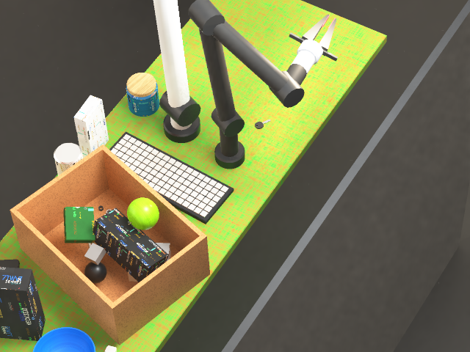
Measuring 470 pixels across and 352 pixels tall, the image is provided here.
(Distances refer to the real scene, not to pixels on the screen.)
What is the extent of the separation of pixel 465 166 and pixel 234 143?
85.1 centimetres

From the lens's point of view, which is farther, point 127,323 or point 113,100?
point 113,100

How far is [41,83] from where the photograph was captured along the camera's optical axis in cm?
509.5

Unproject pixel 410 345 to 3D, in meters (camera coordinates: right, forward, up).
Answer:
(0.551, 4.384, -0.533)

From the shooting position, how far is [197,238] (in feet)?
11.19

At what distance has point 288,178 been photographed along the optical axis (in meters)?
4.80

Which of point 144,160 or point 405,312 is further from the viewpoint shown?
point 405,312

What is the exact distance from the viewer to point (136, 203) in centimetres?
345.1

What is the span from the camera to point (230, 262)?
4.59 meters

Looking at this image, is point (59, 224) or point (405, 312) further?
point (405, 312)

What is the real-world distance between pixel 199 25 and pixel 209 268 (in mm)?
635

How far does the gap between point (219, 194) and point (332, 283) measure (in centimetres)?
45.7

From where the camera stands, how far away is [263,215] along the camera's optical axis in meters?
4.71

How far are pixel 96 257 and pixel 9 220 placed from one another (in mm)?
1315

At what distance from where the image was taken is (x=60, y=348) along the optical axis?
3.42m

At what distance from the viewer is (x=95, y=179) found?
3.65 m

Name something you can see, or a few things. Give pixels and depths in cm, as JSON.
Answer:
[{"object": "block", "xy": [95, 254], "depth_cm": 348.7}, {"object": "box", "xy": [128, 245], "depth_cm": 344.8}]

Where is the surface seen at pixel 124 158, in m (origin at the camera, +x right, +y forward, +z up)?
(-0.297, 3.761, 0.046)
